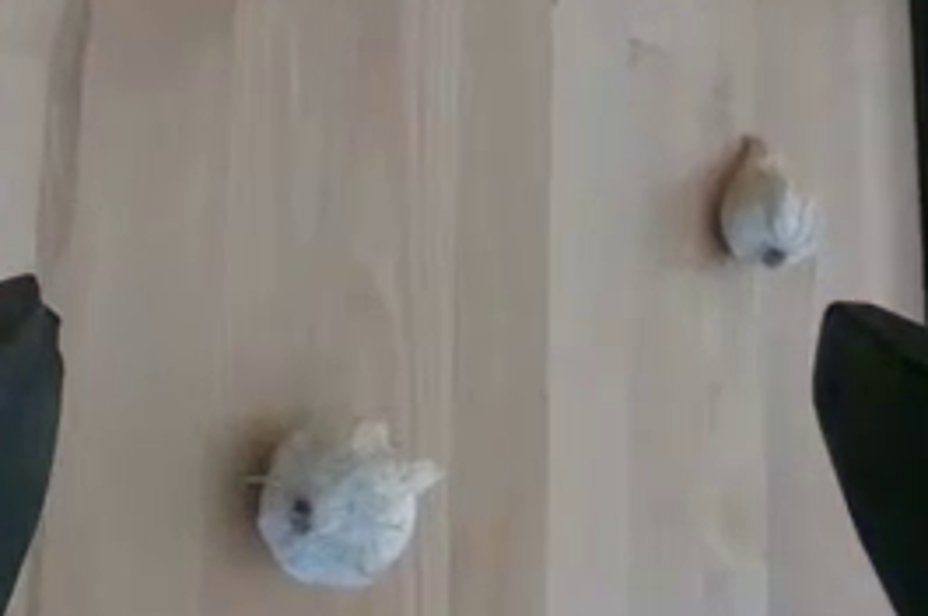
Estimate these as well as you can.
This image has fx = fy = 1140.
Width of the whitish garlic bulb at (337, 491) please. Reply in plain English. -> Just about 1.6 inches.
Find the depth of the whitish garlic bulb at (337, 491). Reply in plain English. -> Roughly 11.6 inches.
